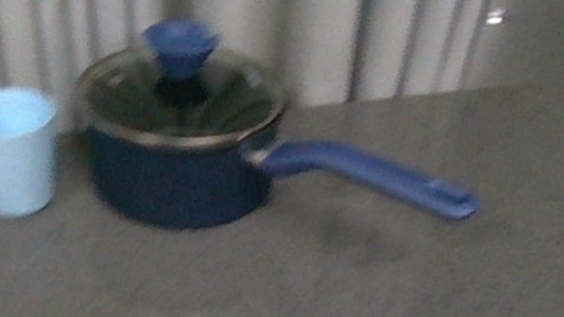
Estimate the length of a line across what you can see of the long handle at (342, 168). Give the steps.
True size ≈ 16.2 cm
Endpoints: (264, 149), (477, 201)
Size in pixels = √((477 - 264)² + (201 - 149)²) = 219 px
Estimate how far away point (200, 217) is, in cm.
56.0
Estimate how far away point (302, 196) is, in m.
0.617
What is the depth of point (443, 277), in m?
0.544
